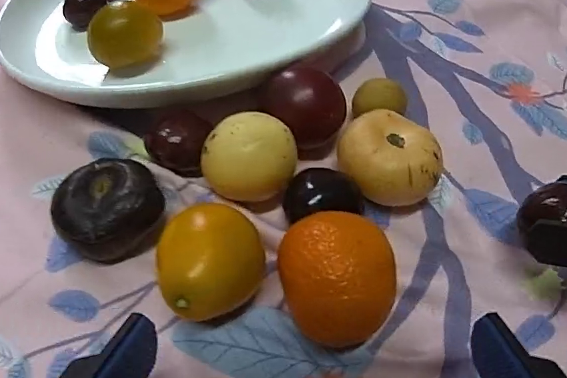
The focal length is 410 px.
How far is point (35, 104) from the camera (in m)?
0.19
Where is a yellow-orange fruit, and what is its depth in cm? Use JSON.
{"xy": [209, 261], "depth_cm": 12.1}
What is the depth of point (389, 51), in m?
0.25
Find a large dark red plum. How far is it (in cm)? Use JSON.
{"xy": [303, 105], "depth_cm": 17.1}
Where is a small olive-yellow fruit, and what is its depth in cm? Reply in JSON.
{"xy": [379, 97], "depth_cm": 19.1}
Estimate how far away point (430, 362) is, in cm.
13.6
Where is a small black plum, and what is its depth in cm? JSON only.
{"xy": [323, 195], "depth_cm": 15.3}
